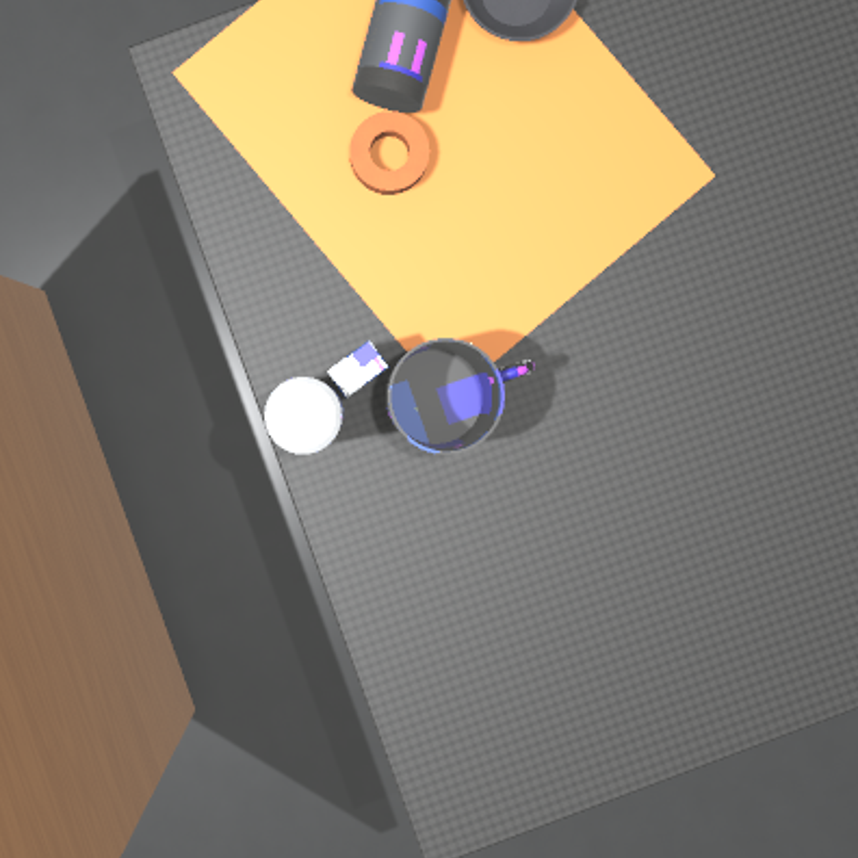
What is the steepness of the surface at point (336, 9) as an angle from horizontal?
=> 0 deg
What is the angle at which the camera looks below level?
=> 86 deg
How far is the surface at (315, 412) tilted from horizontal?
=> 0 deg
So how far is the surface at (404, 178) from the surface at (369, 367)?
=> 17.0 cm
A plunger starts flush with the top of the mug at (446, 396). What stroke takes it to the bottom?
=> 9.8 cm
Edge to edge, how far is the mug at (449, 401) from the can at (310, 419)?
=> 3.3 cm
